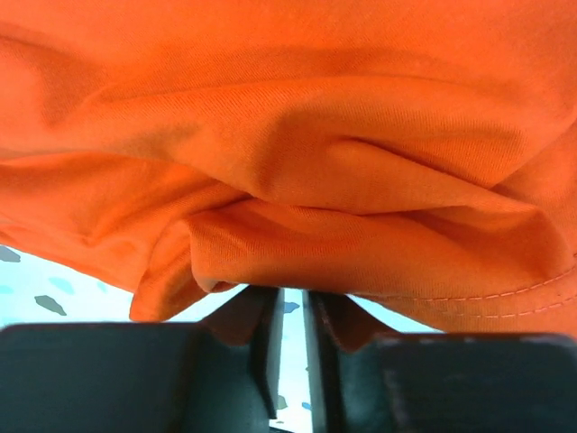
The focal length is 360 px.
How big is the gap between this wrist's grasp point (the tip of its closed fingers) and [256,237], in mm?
45

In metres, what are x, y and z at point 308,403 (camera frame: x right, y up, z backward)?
(0.008, -0.111, -0.216)

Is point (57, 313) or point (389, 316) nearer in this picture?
point (389, 316)

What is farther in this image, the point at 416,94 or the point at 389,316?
the point at 389,316

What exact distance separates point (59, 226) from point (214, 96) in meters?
0.10

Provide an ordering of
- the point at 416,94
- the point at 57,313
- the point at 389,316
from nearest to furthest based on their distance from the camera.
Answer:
the point at 416,94 → the point at 389,316 → the point at 57,313

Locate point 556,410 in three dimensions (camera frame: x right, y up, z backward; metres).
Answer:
(0.022, -0.016, -0.029)

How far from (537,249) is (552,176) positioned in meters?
0.02

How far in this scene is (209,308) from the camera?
0.594 feet

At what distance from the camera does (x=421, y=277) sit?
3.95 inches

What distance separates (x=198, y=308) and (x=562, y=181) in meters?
0.16

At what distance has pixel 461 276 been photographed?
0.326ft

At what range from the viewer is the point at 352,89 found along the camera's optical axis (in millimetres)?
87

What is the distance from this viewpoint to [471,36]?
0.287 feet

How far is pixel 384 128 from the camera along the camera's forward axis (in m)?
0.09

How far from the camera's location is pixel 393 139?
0.10m

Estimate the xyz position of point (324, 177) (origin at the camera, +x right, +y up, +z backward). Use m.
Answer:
(0.008, 0.013, -0.102)

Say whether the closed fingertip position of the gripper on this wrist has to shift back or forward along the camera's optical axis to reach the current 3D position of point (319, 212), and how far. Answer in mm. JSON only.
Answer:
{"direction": "back", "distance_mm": 43}

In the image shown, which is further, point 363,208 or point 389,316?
point 389,316

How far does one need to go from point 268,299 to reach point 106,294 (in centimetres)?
13.4

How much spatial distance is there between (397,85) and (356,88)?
0.01 meters

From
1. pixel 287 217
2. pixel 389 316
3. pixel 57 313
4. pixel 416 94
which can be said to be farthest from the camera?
pixel 57 313

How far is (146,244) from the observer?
136 millimetres

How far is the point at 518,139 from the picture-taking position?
9.0 centimetres

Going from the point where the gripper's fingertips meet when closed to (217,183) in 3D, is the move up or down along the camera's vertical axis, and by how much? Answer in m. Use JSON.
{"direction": "up", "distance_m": 0.031}

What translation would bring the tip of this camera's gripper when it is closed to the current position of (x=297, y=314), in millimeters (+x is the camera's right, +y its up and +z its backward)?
(2, -26, -22)

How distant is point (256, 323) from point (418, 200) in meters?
0.06
